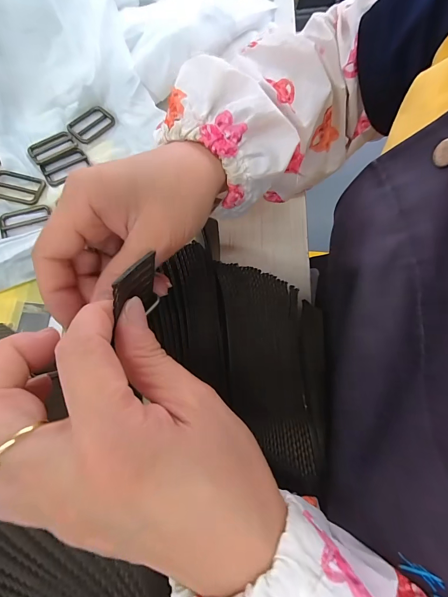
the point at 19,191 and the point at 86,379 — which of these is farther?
the point at 19,191

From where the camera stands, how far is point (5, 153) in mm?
265

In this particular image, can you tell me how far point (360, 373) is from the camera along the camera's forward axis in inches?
6.21

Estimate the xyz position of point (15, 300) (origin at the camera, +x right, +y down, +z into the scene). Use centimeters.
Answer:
(-16.7, 0.2, 23.1)

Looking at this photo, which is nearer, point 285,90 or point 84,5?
point 285,90

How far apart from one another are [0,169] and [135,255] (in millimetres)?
222

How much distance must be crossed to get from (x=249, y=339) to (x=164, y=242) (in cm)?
10.7

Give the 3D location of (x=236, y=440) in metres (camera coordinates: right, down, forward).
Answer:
(0.004, 0.051, 0.111)

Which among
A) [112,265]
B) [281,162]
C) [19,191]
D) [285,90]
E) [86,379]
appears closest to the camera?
[86,379]

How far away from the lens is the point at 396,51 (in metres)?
0.198

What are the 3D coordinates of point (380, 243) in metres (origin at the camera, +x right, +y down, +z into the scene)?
(0.080, -0.028, 0.162)

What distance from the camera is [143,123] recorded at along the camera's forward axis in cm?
28.9

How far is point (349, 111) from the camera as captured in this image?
0.797 feet

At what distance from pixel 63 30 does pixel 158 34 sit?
0.094 m

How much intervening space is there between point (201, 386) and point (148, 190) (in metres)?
0.092

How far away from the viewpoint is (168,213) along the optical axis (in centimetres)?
14.5

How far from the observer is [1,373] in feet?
0.315

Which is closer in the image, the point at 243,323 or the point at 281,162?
the point at 281,162

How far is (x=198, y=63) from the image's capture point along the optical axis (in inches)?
6.74

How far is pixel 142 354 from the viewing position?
12.0cm

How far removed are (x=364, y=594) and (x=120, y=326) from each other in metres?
0.117

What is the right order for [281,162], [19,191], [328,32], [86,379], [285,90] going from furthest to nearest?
[19,191] → [328,32] → [285,90] → [281,162] → [86,379]

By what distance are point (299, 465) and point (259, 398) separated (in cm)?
4.6
